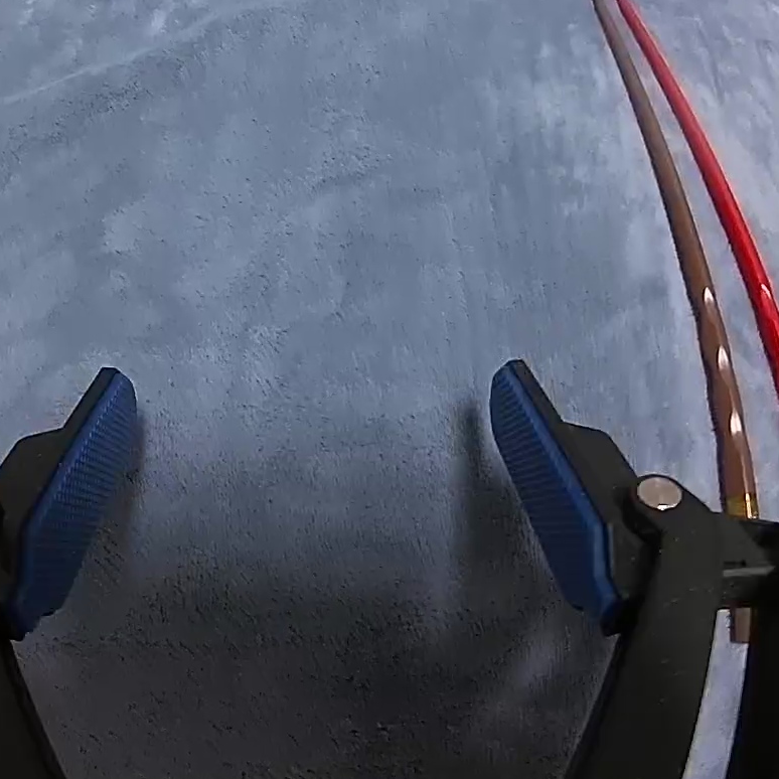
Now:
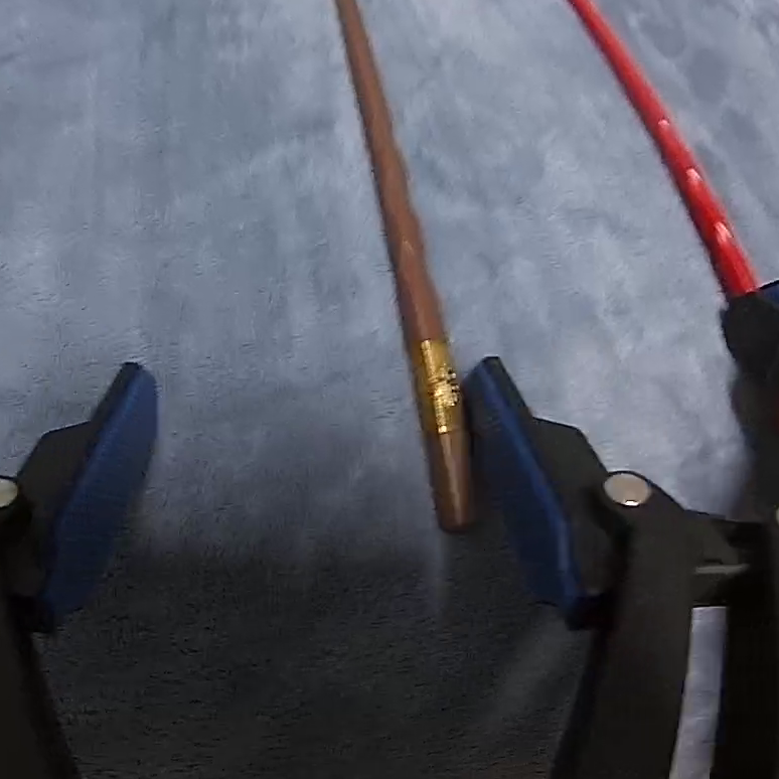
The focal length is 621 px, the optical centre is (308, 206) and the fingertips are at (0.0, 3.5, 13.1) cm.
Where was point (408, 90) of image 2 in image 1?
[717, 257]
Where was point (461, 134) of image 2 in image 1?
[757, 303]
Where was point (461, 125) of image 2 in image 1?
[757, 294]
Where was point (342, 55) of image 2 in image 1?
[664, 217]
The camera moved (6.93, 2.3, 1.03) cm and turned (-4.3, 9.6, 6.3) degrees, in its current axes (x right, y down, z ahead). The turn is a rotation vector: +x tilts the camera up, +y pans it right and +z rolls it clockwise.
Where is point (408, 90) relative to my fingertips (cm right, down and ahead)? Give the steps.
Same point in image 1: (717, 257)
Lens distortion: too large to triangulate
Depth by eye ≈ 16.7 cm
Right of the camera = (x - centre x) * depth / focal length = (408 - 308) * 16.7 / 621 = 2.7 cm
Down from the camera = (y - centre y) * depth / focal length = (90 - 206) * 16.7 / 621 = -3.1 cm
Offset = (right, down, depth) - fingertips = (2.7, -3.1, 16.7) - (0.0, 3.5, 13.1) = (2.7, -6.6, 3.6) cm
Between the fingers? no
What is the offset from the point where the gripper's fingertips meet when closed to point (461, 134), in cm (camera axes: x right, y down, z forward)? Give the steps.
Same point in image 1: (757, 303)
Lens distortion: too large to triangulate
Depth by eye ≈ 16.1 cm
Right of the camera = (x - centre x) * depth / focal length = (461 - 308) * 16.1 / 621 = 4.0 cm
Down from the camera = (y - centre y) * depth / focal length = (134 - 206) * 16.1 / 621 = -1.9 cm
Offset = (right, down, depth) - fingertips = (4.0, -1.9, 16.1) - (0.0, 3.5, 13.1) = (4.0, -5.4, 3.0) cm
Between the fingers? no
